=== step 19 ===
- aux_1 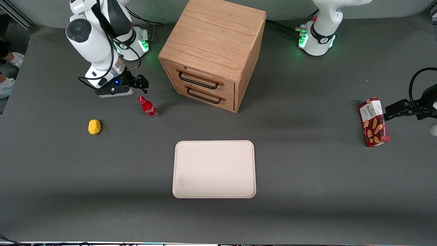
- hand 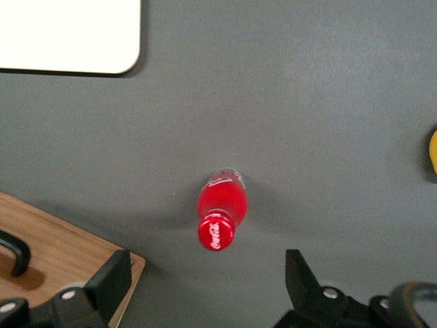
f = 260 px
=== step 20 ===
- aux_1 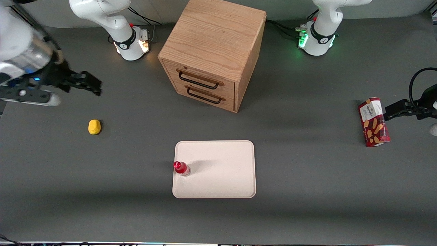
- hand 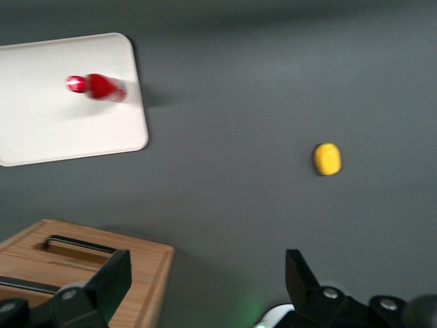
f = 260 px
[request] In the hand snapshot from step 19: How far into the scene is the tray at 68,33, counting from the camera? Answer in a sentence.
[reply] The tray at 68,33 has a depth from the camera of 14.1 inches.
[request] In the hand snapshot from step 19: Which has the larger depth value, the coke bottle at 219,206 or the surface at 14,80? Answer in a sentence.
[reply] Checking the coke bottle at 219,206 against the surface at 14,80, the farther from the camera turns out to be the surface at 14,80.
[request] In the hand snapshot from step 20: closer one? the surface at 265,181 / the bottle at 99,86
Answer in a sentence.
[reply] Looking at the surface at 265,181 and the bottle at 99,86, the camera sits closer to the bottle at 99,86.
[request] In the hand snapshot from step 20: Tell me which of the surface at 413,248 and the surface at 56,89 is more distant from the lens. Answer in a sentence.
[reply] Ranking the surface at 413,248 and the surface at 56,89 by depth, the farther comes out as the surface at 413,248.
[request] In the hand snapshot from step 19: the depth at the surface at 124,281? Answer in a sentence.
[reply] From the lens, the surface at 124,281 is about 5.2 inches away.
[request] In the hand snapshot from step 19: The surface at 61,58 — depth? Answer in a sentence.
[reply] The surface at 61,58 is at a depth of 14.3 inches.
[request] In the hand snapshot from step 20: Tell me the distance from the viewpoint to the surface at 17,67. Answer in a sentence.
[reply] The depth of the surface at 17,67 is 23.3 inches.
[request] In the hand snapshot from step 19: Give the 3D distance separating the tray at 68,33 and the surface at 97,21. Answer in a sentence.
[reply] The vector from the tray at 68,33 to the surface at 97,21 has a length of 1.7 inches.
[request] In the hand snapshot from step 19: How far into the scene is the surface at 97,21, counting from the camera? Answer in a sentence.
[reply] From where the picture was taken, the surface at 97,21 is about 14.0 inches away.
